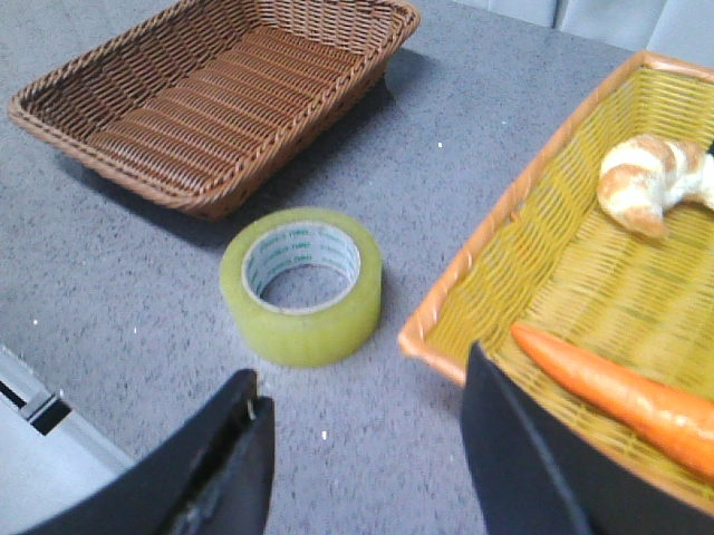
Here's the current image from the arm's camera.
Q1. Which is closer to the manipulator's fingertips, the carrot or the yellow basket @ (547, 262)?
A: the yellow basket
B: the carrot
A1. B

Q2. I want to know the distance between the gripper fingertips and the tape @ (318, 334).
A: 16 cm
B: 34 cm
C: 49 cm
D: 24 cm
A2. D

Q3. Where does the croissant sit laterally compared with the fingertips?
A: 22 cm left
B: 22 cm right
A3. B

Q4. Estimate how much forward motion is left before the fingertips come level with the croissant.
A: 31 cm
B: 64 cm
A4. A

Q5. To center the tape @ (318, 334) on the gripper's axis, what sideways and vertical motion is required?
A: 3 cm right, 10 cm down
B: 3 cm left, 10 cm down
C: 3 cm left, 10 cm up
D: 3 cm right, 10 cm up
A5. B

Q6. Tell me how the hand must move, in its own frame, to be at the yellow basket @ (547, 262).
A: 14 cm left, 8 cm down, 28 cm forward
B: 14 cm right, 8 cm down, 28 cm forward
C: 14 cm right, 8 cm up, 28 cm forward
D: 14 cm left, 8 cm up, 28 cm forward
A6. B

